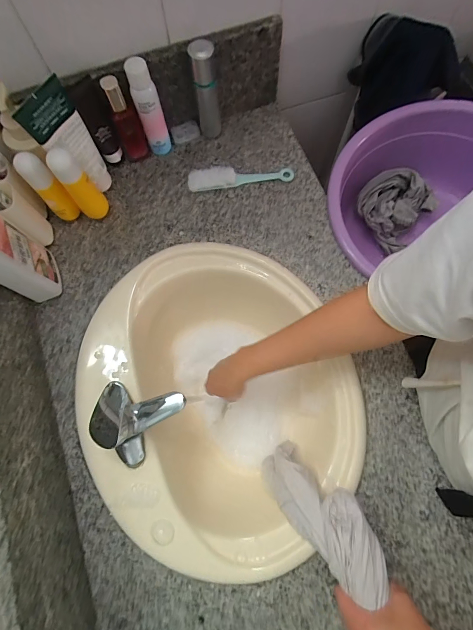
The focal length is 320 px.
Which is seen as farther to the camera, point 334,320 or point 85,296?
point 85,296

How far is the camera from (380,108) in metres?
0.716

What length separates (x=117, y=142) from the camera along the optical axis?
0.628 meters

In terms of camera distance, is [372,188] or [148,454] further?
[372,188]

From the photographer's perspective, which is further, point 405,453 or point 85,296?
point 85,296

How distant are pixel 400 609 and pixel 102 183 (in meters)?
0.787

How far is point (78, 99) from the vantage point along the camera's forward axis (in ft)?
1.753

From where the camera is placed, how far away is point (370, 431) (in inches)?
20.31

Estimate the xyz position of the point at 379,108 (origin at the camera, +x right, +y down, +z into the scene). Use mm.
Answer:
(320, -462, 716)

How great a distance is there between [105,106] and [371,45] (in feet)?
1.676

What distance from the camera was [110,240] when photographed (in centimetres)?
62.2

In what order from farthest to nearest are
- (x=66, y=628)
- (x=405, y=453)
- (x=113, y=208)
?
(x=113, y=208), (x=405, y=453), (x=66, y=628)

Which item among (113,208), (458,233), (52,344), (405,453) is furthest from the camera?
(113,208)

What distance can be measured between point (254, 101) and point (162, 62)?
21.2 centimetres

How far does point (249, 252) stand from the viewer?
59.5 cm

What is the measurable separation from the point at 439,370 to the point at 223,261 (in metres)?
0.385

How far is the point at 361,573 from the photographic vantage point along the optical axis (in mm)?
387

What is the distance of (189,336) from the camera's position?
2.192 feet

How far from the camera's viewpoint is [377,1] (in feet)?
2.164

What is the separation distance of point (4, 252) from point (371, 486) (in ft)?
2.110

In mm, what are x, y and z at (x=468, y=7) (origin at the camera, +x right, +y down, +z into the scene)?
(512, -679, 708)

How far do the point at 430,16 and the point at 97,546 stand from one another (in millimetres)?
1231

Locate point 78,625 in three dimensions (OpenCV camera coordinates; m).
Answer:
(-0.206, 0.405, 0.417)
